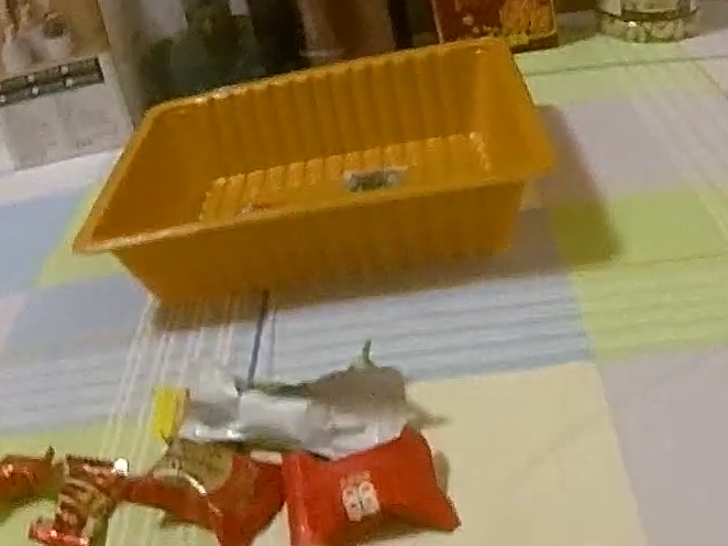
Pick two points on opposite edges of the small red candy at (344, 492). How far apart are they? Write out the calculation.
Actual span ≈ 6.2 cm
Endpoints: (288, 502), (436, 478)
Span in pixels = sqrt((436 - 288)^2 + (502 - 478)^2) = 150 px
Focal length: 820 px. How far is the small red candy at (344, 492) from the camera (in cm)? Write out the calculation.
Distance = focal length * actual span / span in pixels = 820 * 6.2 / 150 = 33.9 cm
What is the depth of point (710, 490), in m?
0.314
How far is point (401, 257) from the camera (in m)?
0.458
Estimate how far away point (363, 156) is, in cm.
58.5
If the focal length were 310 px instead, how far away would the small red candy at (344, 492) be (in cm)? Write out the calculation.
Distance = focal length * actual span / span in pixels = 310 * 6.2 / 150 = 12.8 cm
